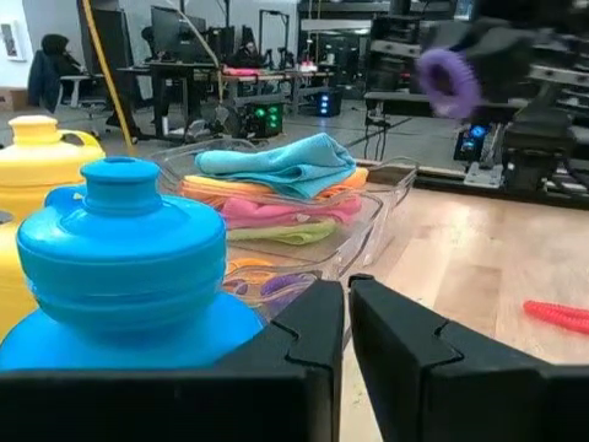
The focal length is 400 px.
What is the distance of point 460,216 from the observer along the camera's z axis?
503mm

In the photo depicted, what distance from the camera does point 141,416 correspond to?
0.115 ft

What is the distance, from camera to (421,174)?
641 mm

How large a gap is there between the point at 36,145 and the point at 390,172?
45.9 cm

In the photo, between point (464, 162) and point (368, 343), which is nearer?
point (368, 343)

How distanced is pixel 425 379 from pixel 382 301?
2.9cm

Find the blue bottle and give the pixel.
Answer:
[127,264]

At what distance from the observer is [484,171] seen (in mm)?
610

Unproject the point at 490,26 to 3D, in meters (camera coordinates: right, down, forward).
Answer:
(0.140, -0.139, 0.283)

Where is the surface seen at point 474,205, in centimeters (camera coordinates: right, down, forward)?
(24.8, -2.1, 54.7)

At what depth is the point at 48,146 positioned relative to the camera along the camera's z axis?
0.648 ft

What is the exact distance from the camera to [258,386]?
3.4 centimetres

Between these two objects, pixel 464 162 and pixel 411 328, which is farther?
pixel 464 162

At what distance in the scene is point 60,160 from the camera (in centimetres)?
19.3

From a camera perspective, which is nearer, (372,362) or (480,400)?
(480,400)

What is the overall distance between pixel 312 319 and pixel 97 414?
45 mm

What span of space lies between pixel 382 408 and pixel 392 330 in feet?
0.060

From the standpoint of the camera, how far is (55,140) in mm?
202
